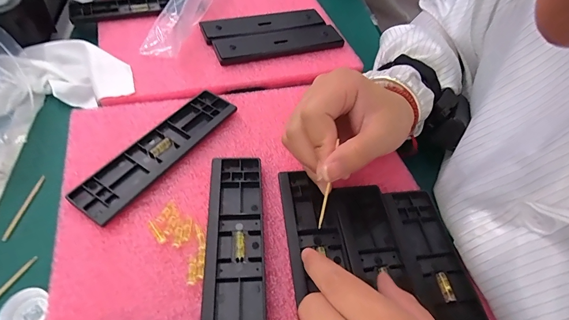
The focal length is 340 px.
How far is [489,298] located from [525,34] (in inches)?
7.46

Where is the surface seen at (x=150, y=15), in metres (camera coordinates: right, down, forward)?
(-0.168, -0.181, 0.422)

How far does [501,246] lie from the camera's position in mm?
226

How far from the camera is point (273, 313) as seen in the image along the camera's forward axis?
22.7cm

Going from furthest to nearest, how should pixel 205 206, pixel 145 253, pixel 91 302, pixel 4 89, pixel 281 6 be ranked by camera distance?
pixel 281 6 > pixel 4 89 > pixel 205 206 > pixel 145 253 > pixel 91 302

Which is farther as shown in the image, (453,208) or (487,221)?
(453,208)

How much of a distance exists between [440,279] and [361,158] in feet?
0.370

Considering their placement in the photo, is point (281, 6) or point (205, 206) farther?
point (281, 6)

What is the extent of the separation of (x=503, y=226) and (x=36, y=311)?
32.6cm

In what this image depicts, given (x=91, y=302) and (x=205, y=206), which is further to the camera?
(x=205, y=206)

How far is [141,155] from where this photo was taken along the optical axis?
0.293 metres

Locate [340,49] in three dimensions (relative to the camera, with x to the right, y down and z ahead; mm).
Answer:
(70, -139, 422)

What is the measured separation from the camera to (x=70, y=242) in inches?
9.61

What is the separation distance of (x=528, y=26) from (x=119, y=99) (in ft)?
1.162

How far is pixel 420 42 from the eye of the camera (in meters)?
0.343

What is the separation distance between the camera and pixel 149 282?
23.3cm

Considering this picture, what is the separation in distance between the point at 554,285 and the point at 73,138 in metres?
0.374

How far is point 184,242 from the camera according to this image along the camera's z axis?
251 mm

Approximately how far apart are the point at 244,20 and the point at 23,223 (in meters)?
0.322

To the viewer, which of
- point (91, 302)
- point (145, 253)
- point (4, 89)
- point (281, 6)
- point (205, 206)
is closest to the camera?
point (91, 302)

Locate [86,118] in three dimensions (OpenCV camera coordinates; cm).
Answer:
(-18.5, -3.9, 31.4)

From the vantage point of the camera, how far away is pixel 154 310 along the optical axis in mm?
223

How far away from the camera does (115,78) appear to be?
1.177ft
